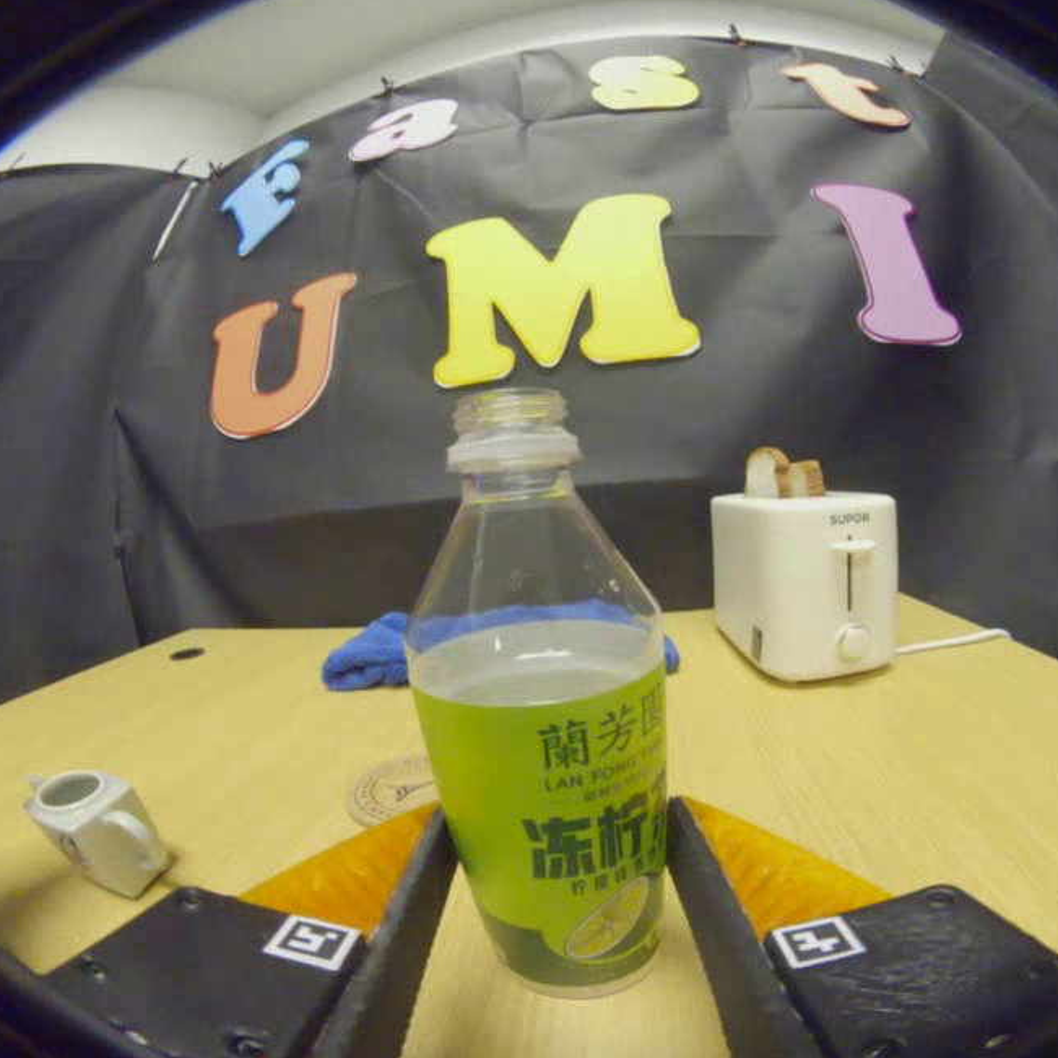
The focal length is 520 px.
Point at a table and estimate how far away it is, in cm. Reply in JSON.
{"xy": [985, 777], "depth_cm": 20.6}
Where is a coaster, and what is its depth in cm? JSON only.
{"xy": [389, 787], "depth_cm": 28.5}
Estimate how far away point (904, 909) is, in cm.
6.2
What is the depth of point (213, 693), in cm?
45.6
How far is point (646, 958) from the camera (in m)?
0.126
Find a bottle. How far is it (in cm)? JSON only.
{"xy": [543, 696], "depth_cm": 10.2}
